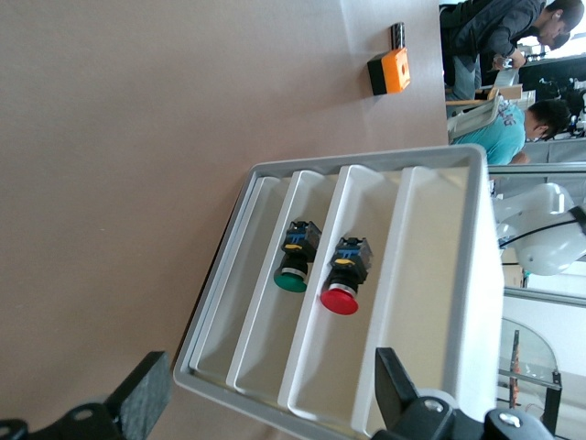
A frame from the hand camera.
The camera sees the red-capped button near (336, 300) at a depth of 34.7 cm.
The physical width of the red-capped button near (336, 300) comes out to 3.5 cm.
